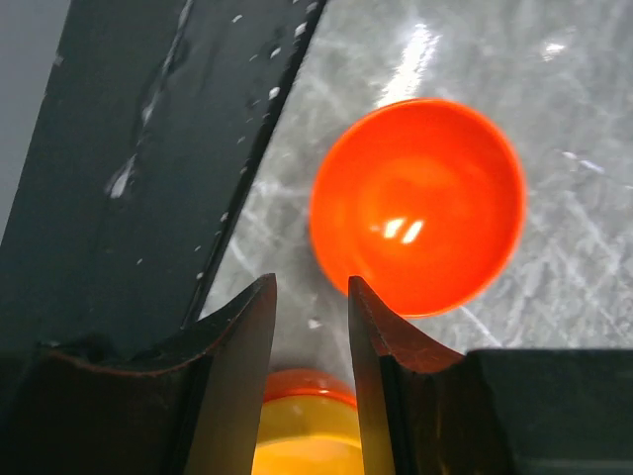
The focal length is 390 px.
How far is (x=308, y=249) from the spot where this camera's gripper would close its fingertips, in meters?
0.105

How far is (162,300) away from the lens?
249 mm

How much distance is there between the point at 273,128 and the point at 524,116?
162 millimetres

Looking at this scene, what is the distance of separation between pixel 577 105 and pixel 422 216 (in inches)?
5.30

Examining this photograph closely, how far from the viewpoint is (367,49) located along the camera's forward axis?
23.1 cm

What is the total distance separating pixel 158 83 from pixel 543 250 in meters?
0.273

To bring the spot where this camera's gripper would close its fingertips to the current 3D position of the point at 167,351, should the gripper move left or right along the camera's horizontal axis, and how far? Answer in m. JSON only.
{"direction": "left", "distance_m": 0.026}

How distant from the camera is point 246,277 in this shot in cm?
25.3

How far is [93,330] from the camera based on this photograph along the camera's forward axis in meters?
0.248

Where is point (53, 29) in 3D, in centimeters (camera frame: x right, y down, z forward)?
(-14.6, -11.1, 20.8)

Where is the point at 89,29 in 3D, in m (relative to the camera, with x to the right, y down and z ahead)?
(-0.128, -0.112, 0.209)

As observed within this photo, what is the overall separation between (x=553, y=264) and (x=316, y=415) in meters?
0.200

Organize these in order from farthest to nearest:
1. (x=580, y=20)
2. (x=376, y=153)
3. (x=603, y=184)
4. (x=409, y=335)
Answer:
1. (x=603, y=184)
2. (x=580, y=20)
3. (x=376, y=153)
4. (x=409, y=335)

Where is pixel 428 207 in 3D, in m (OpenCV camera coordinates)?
(0.061, -0.016, 0.225)

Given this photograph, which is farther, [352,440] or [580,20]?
[580,20]

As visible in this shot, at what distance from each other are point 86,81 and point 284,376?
0.666ft

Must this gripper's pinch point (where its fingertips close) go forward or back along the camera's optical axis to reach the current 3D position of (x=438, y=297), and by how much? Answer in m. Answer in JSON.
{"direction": "forward", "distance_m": 0.061}

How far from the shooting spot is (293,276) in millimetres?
257

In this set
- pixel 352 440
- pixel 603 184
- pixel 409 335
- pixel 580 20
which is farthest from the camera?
pixel 603 184

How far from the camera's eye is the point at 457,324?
27.8 centimetres

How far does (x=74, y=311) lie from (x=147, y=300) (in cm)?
4.5

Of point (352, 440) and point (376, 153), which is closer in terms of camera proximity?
point (352, 440)

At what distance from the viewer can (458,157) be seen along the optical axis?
0.206 m

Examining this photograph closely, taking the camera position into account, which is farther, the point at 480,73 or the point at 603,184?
the point at 603,184

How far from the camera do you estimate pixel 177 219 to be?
0.239 metres

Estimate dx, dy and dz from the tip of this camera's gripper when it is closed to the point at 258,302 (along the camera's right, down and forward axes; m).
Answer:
(-0.014, 0.002, -0.031)

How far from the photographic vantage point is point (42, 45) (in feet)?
0.684
